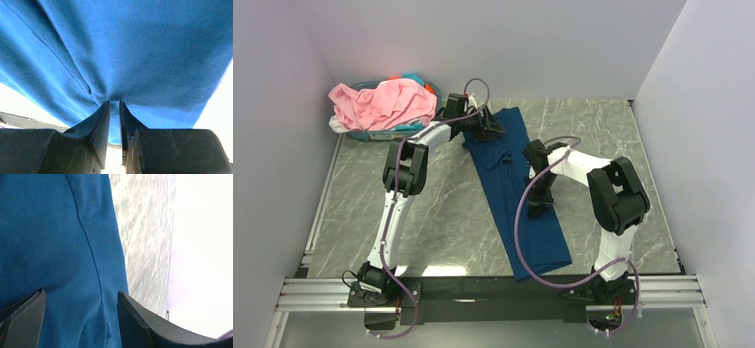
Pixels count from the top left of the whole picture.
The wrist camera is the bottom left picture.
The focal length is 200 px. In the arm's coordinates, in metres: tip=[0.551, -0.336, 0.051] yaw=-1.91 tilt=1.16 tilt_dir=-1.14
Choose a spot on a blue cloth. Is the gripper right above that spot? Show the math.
Blue cloth: at (27, 224)
Spot straight below the gripper: (60, 290)
Offset right in the image ≈ -0.033 m
Offset up in the image ≈ 0.050 m
Image right, in the arm's axes = (cos(yaw), sin(yaw)) = (cos(-1.91), sin(-1.91)) = (-0.333, -0.943)
Image up, in the arm's axes = (-sin(yaw), cos(yaw)) = (0.943, -0.333)
Move = offset right × image right + offset up × image up = -0.033 × (-0.333, -0.943) + 0.050 × (0.943, -0.333) = (0.058, 0.014) m
Target = tip + move = (0.551, -0.336) + (0.058, 0.014) = (0.609, -0.322) m
Length of the move = √(0.058² + 0.014²) = 0.060 m
Lined up (within 0.02 m)? 0.060 ≥ 0.02, so no
